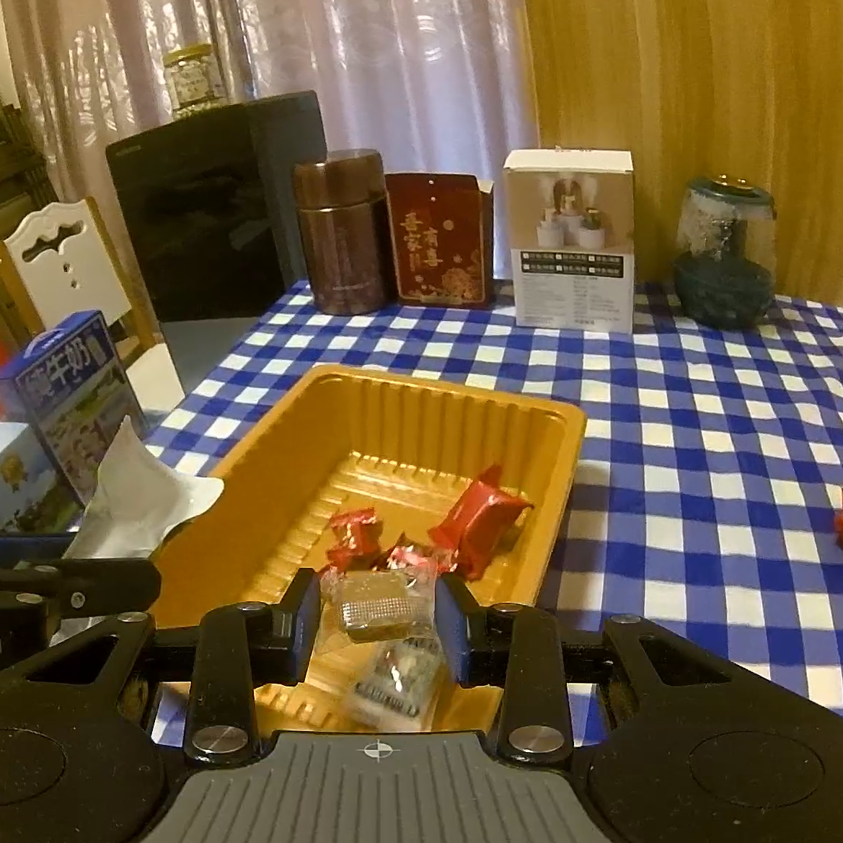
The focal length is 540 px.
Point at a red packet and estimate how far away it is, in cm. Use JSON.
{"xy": [472, 529], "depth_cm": 32.6}
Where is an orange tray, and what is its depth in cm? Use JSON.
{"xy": [352, 438], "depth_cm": 43.6}
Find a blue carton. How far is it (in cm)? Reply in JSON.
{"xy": [68, 383], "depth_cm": 80.3}
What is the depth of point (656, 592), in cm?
29.3
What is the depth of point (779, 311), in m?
0.532
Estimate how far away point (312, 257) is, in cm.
62.9
